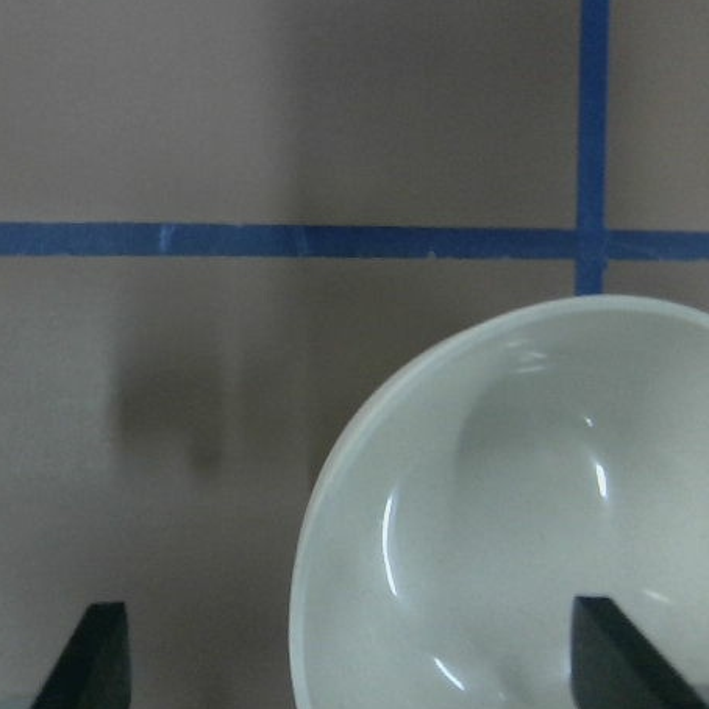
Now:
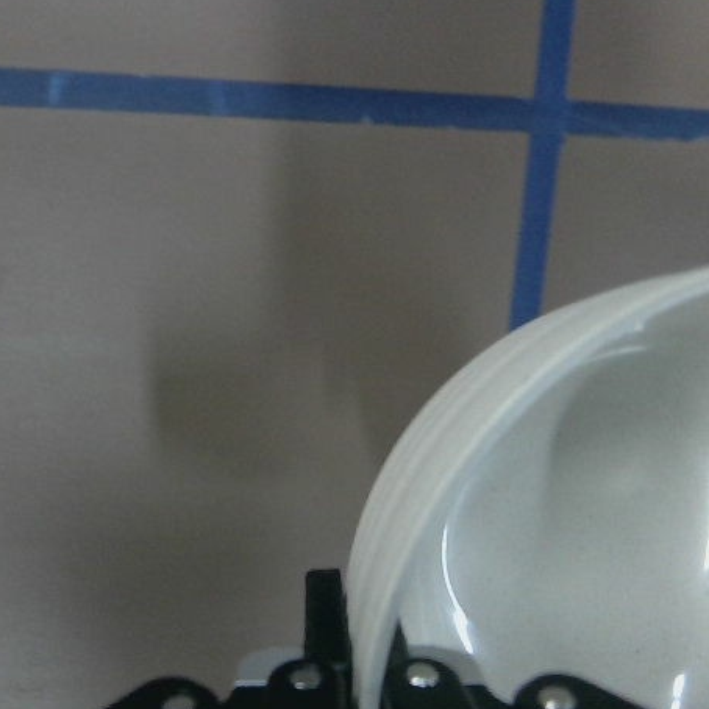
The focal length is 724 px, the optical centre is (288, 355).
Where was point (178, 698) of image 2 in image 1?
on the gripper
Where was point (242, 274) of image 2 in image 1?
[324, 390]
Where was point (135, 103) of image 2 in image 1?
[231, 248]
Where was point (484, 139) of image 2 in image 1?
[535, 267]
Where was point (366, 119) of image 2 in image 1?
[431, 253]
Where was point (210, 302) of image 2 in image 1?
[295, 416]
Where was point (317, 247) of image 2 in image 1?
[390, 365]
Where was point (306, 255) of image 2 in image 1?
[380, 372]
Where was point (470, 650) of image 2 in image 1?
out of view
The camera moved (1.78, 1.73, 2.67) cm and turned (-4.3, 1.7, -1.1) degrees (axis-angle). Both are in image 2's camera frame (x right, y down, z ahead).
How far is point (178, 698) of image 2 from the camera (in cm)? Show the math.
Match in image 1: it moves with the camera, so can't triangulate
Depth by eye ≈ 10.5 cm
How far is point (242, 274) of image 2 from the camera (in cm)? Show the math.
Match in image 1: (324, 390)
Lens distortion: small
Without the rotation = (324, 390) rotated by (4.3, -1.7, 1.1) degrees = (302, 336)
Disparity in y = 336 - 274 = 62 px
Pixels from centre = 336 - 355 = -19 px
Depth = (focal length * move down - pixels from centre * move ahead) / disparity = (724 * 1.73 - (-19) * 2.67) / 62 = (1252.52 - (-50.73)) / 62 = 1303.25 / 62 = 21.0 cm
